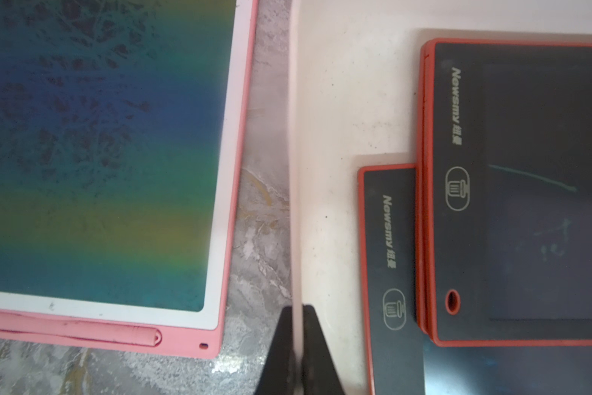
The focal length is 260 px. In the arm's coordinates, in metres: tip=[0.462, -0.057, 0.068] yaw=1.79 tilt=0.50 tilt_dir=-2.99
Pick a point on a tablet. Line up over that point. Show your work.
Tablet: at (540, 196)
Spot straight below the gripper: (295, 271)
Error right in the picture ≈ 0.128 m
Error up in the picture ≈ 0.040 m
Picture right, in the arm's axes = (cos(yaw), sin(yaw)) = (cos(1.79), sin(1.79)) = (-0.217, 0.976)
Picture up, in the arm's axes = (-sin(yaw), cos(yaw)) = (-0.976, -0.217)
Move = error right * picture right + error up * picture up = 0.128 * (-0.217, 0.976) + 0.040 * (-0.976, -0.217) = (-0.067, 0.116) m
Target = tip + move = (0.462, -0.057) + (-0.067, 0.116) = (0.395, 0.059) m
Distance to move = sqrt((-0.067)^2 + 0.116^2) = 0.134 m
Lined up to begin with (within 0.02 m)? 0.134 >= 0.02, so no
